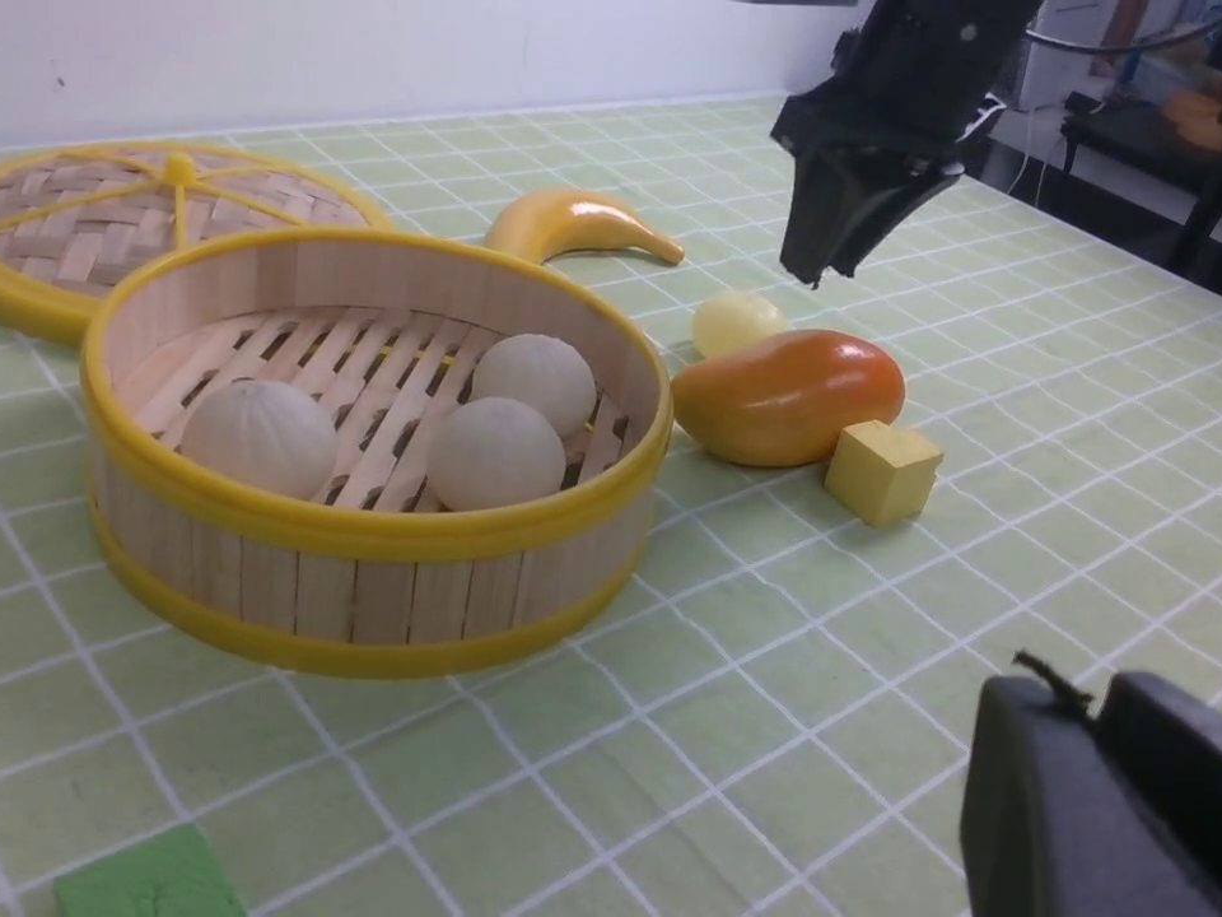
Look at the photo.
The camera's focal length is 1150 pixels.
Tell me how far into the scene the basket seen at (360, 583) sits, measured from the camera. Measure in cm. Around 37 centimeters.
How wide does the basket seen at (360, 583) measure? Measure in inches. 8 inches or so.
